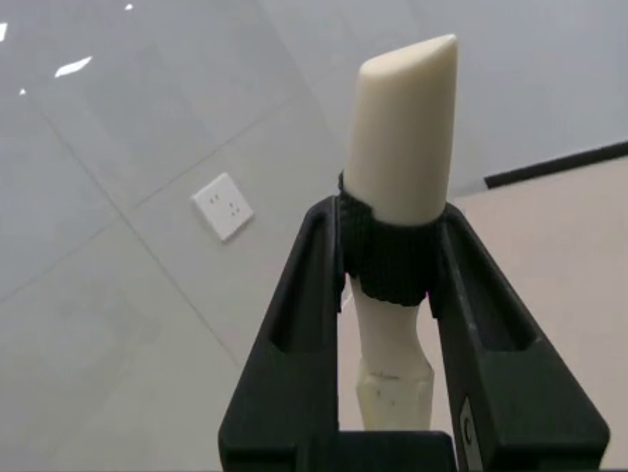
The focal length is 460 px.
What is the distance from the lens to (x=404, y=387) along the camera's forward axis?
0.12 m

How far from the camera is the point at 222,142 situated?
844 millimetres

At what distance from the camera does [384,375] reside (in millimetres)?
122

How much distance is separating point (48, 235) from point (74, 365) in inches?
6.41

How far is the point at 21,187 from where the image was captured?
22.97 inches

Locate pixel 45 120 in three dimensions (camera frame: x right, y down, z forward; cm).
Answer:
(-34.2, -14.8, 61.9)

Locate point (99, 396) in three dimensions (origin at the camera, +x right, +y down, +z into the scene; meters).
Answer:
(-0.265, 0.200, 0.588)

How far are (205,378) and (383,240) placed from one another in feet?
2.18

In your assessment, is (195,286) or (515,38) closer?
(195,286)

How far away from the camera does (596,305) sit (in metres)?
0.59

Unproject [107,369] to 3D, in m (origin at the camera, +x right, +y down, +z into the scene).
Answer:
(-0.261, 0.170, 0.603)

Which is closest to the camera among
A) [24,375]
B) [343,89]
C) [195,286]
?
[24,375]

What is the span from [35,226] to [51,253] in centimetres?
3.7

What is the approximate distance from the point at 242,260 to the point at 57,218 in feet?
0.97

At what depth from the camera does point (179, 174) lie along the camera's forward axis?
2.491 feet

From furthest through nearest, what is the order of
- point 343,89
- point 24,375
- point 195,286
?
point 343,89 → point 195,286 → point 24,375

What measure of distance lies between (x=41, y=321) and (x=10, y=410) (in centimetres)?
9.9

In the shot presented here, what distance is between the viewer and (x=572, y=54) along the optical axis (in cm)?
145.3

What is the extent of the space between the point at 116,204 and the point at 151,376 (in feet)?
0.80

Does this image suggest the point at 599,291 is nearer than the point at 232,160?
Yes

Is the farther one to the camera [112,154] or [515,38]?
[515,38]

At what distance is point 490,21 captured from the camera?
57.34 inches

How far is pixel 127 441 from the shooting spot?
0.60 meters
